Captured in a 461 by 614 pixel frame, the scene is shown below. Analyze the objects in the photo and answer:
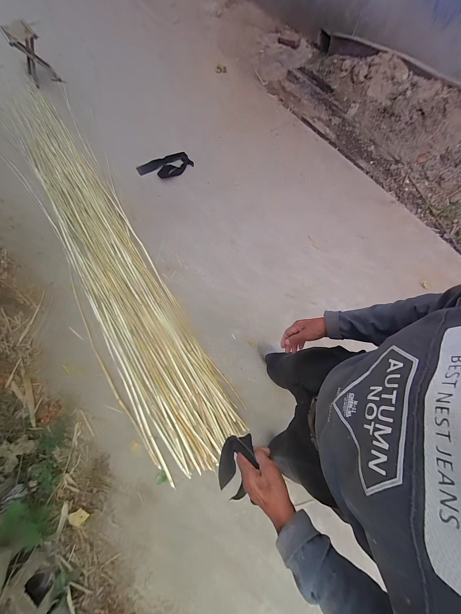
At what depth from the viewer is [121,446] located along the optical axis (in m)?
1.148

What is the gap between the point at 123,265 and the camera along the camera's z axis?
1.432 m

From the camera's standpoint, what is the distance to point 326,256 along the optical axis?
1.540 metres

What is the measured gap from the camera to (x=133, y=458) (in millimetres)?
1125

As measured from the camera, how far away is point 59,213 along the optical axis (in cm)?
159.0

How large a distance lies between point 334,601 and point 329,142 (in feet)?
8.623

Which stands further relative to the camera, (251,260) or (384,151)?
(384,151)

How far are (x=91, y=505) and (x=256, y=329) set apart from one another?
127.7 cm

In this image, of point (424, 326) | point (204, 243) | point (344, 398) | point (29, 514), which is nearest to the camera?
point (424, 326)

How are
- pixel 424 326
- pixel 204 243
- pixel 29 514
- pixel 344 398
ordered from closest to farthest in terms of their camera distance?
pixel 424 326, pixel 344 398, pixel 29 514, pixel 204 243

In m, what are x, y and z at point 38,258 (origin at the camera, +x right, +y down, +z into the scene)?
(-1.365, -0.345, 1.478)

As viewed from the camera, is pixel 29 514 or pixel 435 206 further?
pixel 435 206

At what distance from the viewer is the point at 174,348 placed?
127.4 centimetres

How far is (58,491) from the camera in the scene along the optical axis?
3.515 ft

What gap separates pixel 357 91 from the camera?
187.3 cm

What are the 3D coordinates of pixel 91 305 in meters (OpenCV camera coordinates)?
(-0.917, -0.012, 1.379)

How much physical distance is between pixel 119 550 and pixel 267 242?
1.976m

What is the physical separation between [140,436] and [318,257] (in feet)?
5.332

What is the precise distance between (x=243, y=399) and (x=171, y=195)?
5.461 ft

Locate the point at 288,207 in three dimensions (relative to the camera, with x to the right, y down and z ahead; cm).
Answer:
(46.2, -79.3, 165.2)

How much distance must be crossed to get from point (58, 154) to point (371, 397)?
2.661 metres

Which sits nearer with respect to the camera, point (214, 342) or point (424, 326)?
point (424, 326)

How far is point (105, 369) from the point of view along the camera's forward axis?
1.273m
